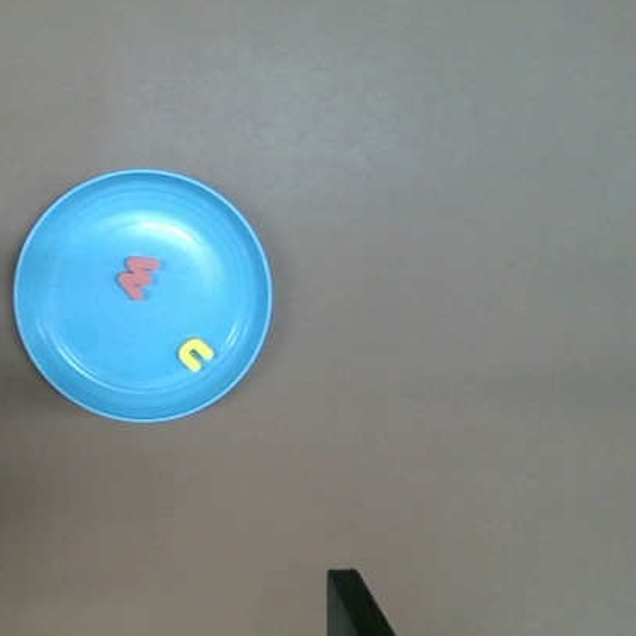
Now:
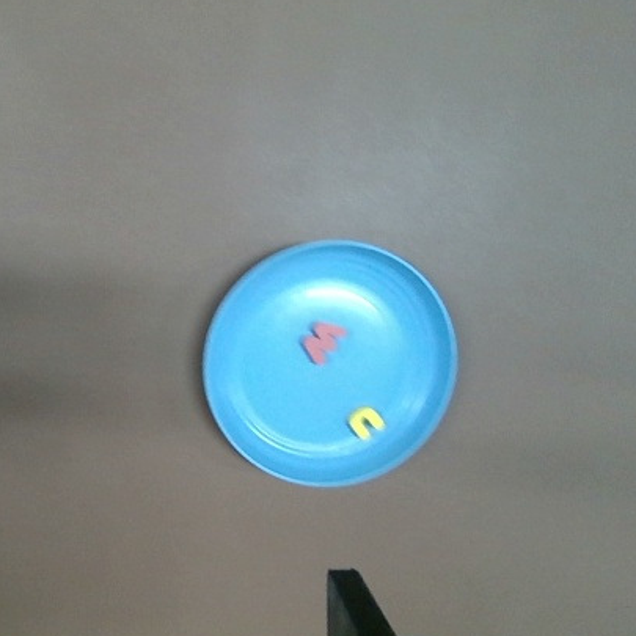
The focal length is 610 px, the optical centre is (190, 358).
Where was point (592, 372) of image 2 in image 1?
[417, 278]
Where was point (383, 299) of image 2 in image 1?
[193, 225]
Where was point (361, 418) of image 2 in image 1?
[190, 350]
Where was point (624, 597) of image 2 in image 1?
[476, 494]
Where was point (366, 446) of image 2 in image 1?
[200, 377]
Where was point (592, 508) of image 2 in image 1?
[435, 412]
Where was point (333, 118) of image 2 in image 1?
[114, 41]
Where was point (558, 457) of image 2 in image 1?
[395, 367]
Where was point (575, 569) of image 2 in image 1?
[427, 473]
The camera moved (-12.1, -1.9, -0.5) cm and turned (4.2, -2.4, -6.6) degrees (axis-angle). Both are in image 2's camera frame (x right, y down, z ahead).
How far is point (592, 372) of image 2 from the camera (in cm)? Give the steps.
Match in image 1: (417, 278)
Lens distortion: small
With the camera's turn undone = (417, 278) rotated by (-4.2, 2.4, 6.6) degrees = (450, 350)
Disparity in x = 450 − 592 = -142 px
Pixels from centre = 450 − 190 = 260 px
Depth = (focal length × move right − pixels from centre × move ahead) / disparity = (610 × (-12.1) − 260 × (-0.5)) / (-142) = (-7381 − (-130)) / (-142) = -7251 / (-142) = 51.1 cm
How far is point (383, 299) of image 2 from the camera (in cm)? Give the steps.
Match in image 1: (193, 225)
Lens distortion: small
With the camera's turn undone = (193, 225) rotated by (-4.2, 2.4, 6.6) degrees = (231, 274)
Disparity in x = 231 − 383 = -152 px
Pixels from centre = 231 − 190 = 41 px
Depth = (focal length × move right − pixels from centre × move ahead) / disparity = (610 × (-12.1) − 41 × (-0.5)) / (-152) = (-7381 − (-20.5)) / (-152) = -7360.5 / (-152) = 48.4 cm
